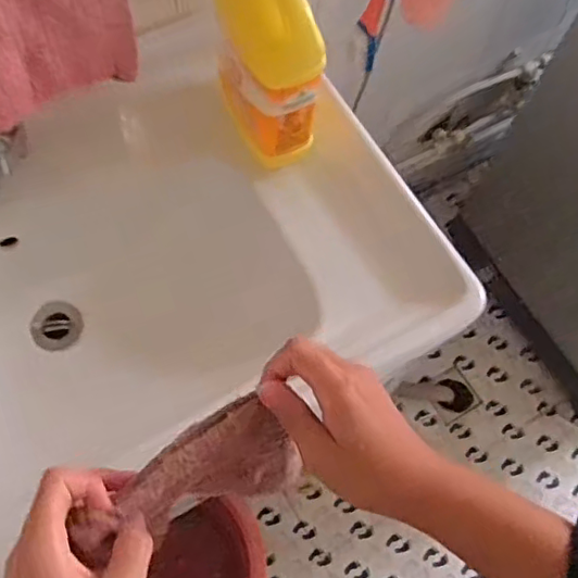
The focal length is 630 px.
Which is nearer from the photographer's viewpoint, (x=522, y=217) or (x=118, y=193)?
(x=118, y=193)

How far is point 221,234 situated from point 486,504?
0.51m

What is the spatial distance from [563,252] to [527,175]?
0.17 metres

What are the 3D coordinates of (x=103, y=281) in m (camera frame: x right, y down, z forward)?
(-0.227, -0.008, 0.772)

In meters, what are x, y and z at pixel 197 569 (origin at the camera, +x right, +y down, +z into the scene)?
(-0.170, 0.521, 1.160)

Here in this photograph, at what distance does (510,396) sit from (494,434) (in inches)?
3.64

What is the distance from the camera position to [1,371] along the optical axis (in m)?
0.73

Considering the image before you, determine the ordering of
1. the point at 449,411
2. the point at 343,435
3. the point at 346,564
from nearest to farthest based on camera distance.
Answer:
1. the point at 343,435
2. the point at 346,564
3. the point at 449,411

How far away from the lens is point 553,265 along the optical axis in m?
1.25

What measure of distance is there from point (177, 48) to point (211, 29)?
42 millimetres

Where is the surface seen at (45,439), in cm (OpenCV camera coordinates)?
(-29.4, 18.2, 75.5)

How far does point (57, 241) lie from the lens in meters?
0.73

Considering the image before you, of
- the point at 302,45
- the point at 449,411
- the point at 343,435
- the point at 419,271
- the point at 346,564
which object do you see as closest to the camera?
the point at 343,435

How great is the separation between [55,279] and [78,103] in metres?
0.21

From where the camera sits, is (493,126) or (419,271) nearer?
(419,271)

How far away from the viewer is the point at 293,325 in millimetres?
831

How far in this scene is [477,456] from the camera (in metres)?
1.29

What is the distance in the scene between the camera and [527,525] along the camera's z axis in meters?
0.37

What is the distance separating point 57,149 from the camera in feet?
2.29

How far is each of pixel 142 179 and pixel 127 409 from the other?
29.1 cm

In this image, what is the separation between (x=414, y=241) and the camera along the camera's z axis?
25.53 inches

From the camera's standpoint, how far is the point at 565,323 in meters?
1.28

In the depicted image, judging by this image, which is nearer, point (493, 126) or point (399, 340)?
point (399, 340)
